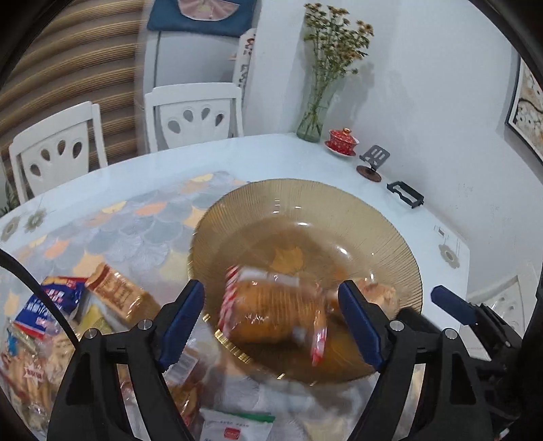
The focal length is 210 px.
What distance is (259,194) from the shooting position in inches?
10.26

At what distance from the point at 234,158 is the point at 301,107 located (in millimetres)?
393

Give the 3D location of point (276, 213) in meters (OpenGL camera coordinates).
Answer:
(0.008, 0.020, -0.274)

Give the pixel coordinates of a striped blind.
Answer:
(68, 84)

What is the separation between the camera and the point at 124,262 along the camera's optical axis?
208 millimetres

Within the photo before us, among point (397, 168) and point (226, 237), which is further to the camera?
point (397, 168)

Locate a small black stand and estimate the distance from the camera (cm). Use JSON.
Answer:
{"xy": [373, 161], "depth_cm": 53.2}

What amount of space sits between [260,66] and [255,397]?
0.903 m

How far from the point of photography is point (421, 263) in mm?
322

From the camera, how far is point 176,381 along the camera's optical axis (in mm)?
112

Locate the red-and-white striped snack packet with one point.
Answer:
[271,315]

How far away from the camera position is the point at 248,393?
14.2cm

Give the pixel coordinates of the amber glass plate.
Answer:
[305, 210]

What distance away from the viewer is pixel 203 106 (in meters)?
0.554

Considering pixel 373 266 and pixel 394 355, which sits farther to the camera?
pixel 373 266

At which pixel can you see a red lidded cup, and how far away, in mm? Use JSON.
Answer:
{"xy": [343, 139], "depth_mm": 582}

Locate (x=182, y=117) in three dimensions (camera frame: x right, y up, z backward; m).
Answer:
(-0.265, 0.332, -0.524)

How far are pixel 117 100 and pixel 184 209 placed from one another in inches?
52.80

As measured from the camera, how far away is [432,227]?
437 mm

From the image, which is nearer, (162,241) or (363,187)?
(162,241)

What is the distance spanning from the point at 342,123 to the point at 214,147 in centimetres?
47.3

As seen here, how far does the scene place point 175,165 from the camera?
400mm

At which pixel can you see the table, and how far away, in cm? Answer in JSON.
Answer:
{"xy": [424, 210], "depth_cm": 49.9}
